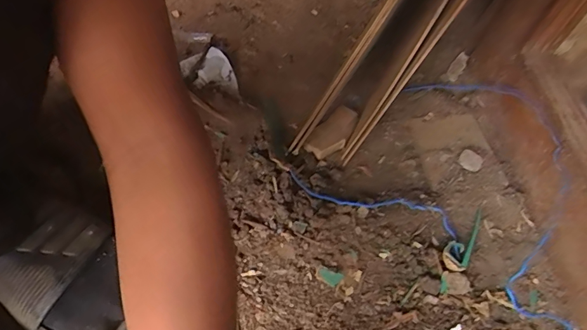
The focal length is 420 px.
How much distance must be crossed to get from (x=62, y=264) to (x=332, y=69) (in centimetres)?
43.0

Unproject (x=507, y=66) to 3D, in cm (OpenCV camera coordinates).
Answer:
(26.0, -11.9, 51.5)

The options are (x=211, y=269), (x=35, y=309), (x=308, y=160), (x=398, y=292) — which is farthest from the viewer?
(x=308, y=160)

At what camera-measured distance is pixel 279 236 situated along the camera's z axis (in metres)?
0.433

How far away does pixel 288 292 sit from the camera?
413mm

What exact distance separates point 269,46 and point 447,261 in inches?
15.84

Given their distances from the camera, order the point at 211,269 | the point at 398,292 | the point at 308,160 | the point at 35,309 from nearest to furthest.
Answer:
the point at 211,269, the point at 35,309, the point at 398,292, the point at 308,160

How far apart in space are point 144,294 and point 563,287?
15.84 inches

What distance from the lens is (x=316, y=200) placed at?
0.447 meters

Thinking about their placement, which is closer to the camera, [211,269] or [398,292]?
[211,269]

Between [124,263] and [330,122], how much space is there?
0.339 metres

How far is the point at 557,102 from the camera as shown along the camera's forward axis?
42.0 centimetres

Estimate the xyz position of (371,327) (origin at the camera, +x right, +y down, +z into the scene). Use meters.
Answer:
(0.073, 0.152, 0.397)

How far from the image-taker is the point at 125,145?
0.708 feet

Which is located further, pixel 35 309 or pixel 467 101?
pixel 467 101

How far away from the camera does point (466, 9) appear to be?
726mm

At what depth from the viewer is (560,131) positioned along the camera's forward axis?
0.417 metres

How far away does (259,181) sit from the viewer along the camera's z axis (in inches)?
19.21

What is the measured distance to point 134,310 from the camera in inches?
8.90

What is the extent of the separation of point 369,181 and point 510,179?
15.6 cm

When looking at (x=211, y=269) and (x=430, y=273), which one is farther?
(x=430, y=273)

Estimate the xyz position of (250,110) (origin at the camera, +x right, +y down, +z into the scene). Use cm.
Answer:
(-5.4, -7.0, 54.3)

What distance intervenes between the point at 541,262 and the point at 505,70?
234 mm
